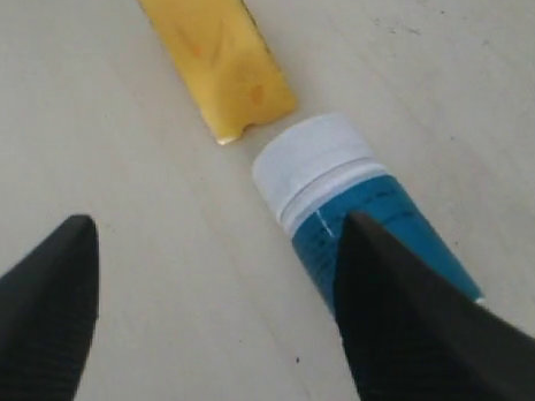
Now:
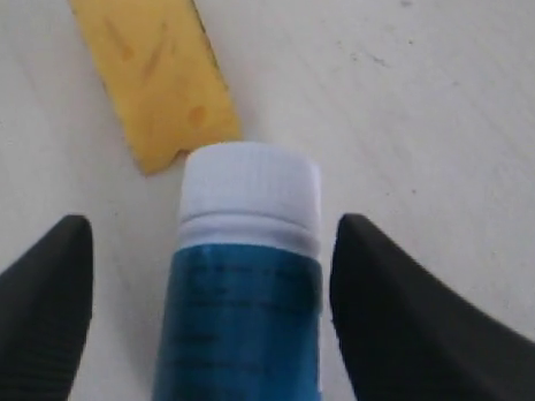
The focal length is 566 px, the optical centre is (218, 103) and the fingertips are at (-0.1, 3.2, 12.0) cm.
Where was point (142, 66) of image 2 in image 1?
[208, 59]
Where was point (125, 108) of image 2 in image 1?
[200, 95]
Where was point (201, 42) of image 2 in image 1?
[253, 33]
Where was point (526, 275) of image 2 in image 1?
out of view
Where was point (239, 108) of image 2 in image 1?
[293, 84]
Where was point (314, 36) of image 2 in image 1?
[354, 16]
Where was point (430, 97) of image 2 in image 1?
[463, 56]
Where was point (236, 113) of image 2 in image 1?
[290, 88]
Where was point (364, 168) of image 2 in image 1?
[407, 123]
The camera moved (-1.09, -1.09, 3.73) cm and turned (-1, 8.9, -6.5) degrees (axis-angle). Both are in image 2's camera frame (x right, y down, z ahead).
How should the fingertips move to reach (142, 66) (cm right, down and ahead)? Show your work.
In image 1: (208, 59)
Lens distortion: small
Without the rotation = (208, 59) rotated by (1, -8.9, 6.5) degrees = (125, 42)
Shift in y = 42 − 66 = -24 px
Pixels from centre = 42 − 103 = -61 px
Depth = (focal length × move down − pixels from centre × move ahead) / shift = (566 × (-1.09) − (-61) × 3.73) / (-24) = (-616.94 − (-227.53)) / (-24) = -389.41 / (-24) = 16.2 cm
Right of the camera = (x − centre x) × depth / focal length = (142 − 218) × 16.2 / 566 = -2.2 cm
Down from the camera = (y − centre y) × depth / focal length = (66 − 103) × 16.2 / 566 = -1.1 cm
From the fingertips = (right, down, depth) − fingertips = (-2.2, -1.1, 16.2) − (-0.1, 3.2, 12.0) = (-2.1, -4.3, 4.2) cm
If I closed now, would that point be between the fingertips? no
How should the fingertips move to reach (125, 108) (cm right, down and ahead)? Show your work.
In image 1: (200, 95)
Lens distortion: small
Without the rotation = (200, 95) rotated by (1, -8.9, 6.5) degrees = (113, 78)
Shift in y = 78 − 108 = -30 px
Pixels from centre = 78 − 103 = -25 px
Depth = (focal length × move down − pixels from centre × move ahead) / shift = (566 × (-1.09) − (-25) × 3.73) / (-30) = (-616.94 − (-93.25)) / (-30) = -523.69 / (-30) = 17.5 cm
Right of the camera = (x − centre x) × depth / focal length = (125 − 218) × 17.5 / 566 = -2.9 cm
Down from the camera = (y − centre y) × depth / focal length = (108 − 103) × 17.5 / 566 = 0.2 cm
From the fingertips = (right, down, depth) − fingertips = (-2.9, 0.2, 17.5) − (-0.1, 3.2, 12.0) = (-2.8, -3.0, 5.5) cm
If I closed now, would that point be between the fingertips? no
